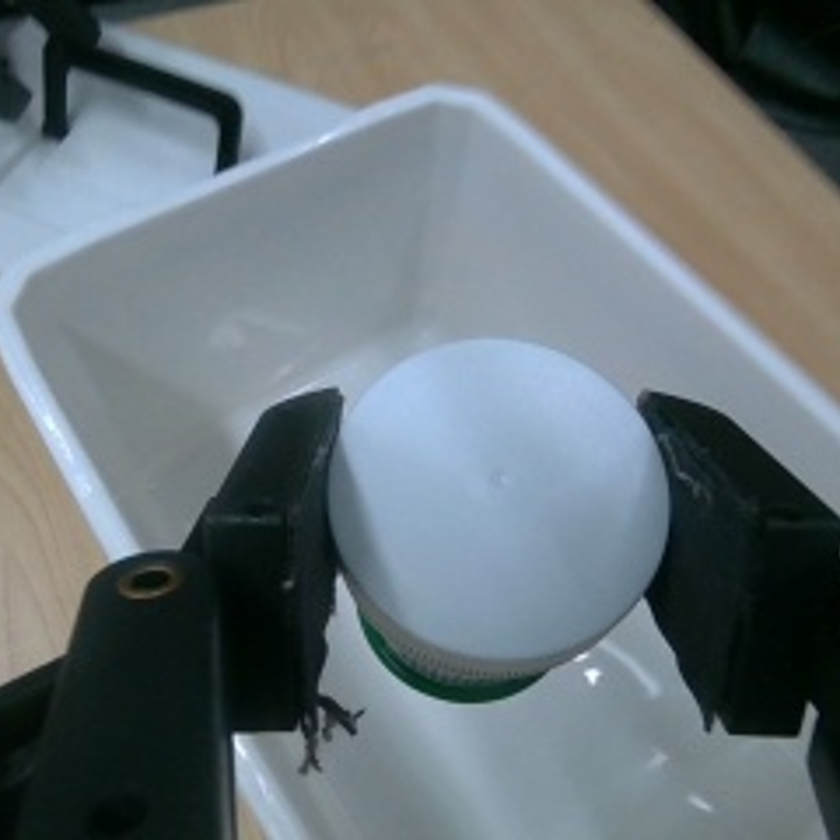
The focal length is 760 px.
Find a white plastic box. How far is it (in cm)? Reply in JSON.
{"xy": [411, 236], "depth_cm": 30.6}
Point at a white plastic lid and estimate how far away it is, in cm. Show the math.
Pixel: (498, 470)
Endpoints: (344, 573), (648, 438)
Apparent size = sqrt((648 - 344)^2 + (573 - 438)^2) = 333 px
True size ≈ 3.9 cm
Depth = focal length * true size / apparent size = 760 * 3.9 / 333 = 8.9 cm
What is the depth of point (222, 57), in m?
0.454
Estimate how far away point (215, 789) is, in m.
0.047
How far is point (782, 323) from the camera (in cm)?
38.8
